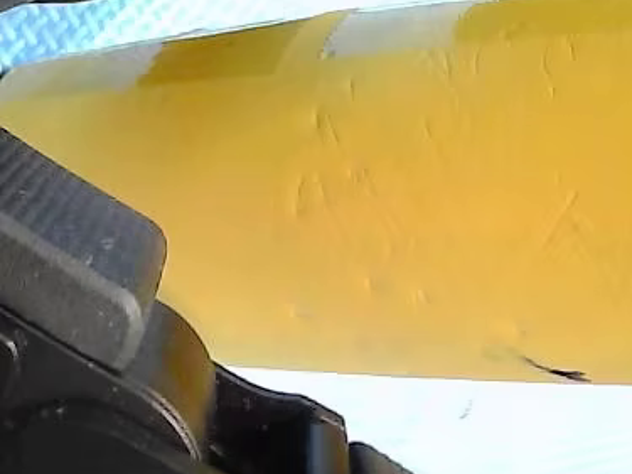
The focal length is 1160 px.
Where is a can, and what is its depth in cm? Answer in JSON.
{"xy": [567, 186], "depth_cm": 11.8}
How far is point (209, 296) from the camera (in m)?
0.145
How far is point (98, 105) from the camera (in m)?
0.153
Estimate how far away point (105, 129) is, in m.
0.150
